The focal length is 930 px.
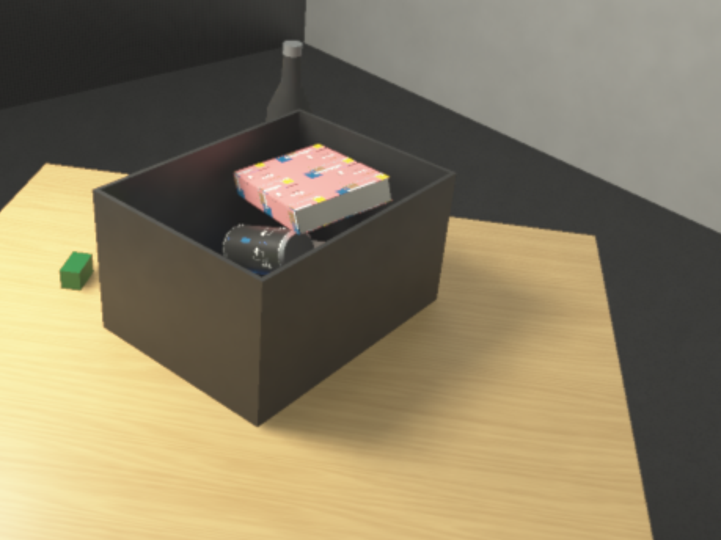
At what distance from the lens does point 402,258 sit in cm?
129.4

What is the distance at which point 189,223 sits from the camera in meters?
1.36

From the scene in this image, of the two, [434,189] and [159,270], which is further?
[434,189]

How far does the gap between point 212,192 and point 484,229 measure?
51.3 centimetres

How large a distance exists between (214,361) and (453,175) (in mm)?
429

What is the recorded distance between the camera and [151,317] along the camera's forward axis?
4.004ft

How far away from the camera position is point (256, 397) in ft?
3.74

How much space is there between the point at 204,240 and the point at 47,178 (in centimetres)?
43.4

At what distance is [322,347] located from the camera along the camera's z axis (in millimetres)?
1215

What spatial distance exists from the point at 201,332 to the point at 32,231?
503mm

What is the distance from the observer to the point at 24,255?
1.45m

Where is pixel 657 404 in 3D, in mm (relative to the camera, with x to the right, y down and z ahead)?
(883, 399, 2757)

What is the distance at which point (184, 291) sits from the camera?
3.769 feet

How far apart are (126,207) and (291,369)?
289mm

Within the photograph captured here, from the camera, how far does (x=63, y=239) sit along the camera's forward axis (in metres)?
1.50

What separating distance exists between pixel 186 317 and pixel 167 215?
207 millimetres

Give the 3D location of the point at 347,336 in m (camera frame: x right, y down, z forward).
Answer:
(-0.017, 0.090, 1.257)

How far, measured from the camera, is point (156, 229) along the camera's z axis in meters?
1.14

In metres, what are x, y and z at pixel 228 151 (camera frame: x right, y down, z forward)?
(-0.194, -0.175, 1.364)
